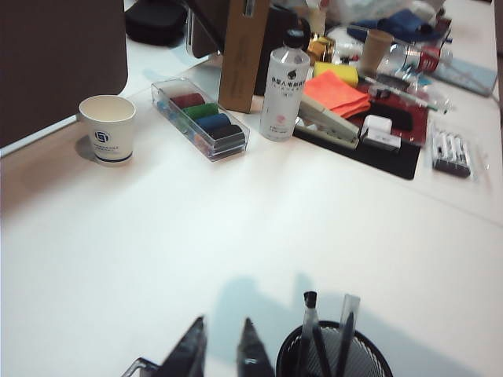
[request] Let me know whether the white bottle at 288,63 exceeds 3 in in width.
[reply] no
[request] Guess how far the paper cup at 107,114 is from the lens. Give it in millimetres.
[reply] 508 mm
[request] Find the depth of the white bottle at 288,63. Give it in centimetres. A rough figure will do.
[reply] 56 cm
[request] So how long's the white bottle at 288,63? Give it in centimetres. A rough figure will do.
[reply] 19 cm
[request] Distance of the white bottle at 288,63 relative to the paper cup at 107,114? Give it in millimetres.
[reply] 284 mm
